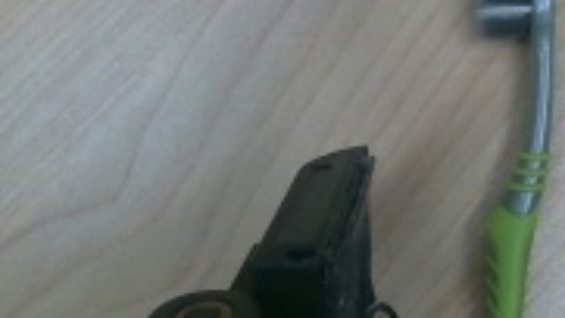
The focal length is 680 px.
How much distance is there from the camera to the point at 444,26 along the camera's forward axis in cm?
15.6

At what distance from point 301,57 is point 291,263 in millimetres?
94

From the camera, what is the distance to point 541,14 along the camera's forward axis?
0.141 metres

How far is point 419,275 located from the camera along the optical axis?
6.18 inches

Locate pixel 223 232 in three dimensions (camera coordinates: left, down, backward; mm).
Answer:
(13, 18, -168)

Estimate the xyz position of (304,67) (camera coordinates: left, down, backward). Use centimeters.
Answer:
(-0.6, -2.2, -16.4)

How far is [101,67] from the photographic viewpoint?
175 mm

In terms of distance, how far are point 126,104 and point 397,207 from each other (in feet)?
0.227

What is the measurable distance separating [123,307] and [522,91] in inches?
4.27

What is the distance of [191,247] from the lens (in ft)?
0.556

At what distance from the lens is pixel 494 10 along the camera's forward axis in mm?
144

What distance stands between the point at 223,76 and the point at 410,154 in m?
0.048

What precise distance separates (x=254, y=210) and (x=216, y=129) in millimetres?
21

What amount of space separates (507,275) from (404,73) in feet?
0.173

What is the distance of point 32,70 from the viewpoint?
179 millimetres

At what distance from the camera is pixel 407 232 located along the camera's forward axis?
0.158 metres

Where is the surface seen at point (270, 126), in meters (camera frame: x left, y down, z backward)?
(0.002, -0.008, -0.166)

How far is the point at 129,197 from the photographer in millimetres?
173
